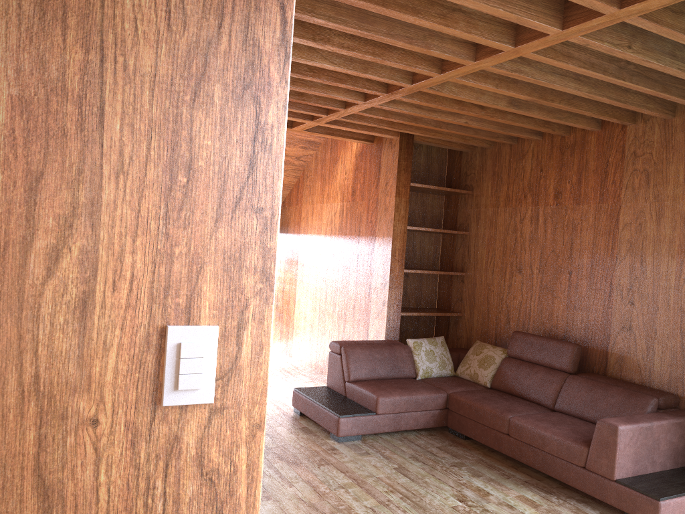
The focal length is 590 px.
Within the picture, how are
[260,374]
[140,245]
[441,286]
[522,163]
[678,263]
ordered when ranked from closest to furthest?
[140,245]
[260,374]
[678,263]
[522,163]
[441,286]

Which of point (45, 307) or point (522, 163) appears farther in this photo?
point (522, 163)

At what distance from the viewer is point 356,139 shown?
5381mm

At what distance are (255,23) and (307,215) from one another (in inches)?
225

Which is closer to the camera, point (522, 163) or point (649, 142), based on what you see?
point (649, 142)

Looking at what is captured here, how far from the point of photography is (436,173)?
5798 mm

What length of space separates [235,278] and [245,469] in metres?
0.32

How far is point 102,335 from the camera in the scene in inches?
34.7

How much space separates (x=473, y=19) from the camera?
2.63m

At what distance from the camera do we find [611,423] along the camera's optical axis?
10.5ft

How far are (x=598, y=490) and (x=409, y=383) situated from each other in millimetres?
1606

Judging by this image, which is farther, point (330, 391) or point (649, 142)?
point (330, 391)

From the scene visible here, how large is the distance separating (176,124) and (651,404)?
3.49 m

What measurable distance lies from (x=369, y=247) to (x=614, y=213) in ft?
6.94

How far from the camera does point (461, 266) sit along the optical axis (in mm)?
5573

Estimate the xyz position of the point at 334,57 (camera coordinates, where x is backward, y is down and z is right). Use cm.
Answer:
(-324, -111, -10)

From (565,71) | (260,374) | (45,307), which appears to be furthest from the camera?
(565,71)

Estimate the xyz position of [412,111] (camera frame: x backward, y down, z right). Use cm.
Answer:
(-417, -105, 42)

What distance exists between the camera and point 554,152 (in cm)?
466

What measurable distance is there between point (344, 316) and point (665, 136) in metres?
3.17

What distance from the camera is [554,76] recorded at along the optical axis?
3272 millimetres

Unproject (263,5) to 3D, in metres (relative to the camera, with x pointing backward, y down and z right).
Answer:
(-0.97, -0.42, -0.15)

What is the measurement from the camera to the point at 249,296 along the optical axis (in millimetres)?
987
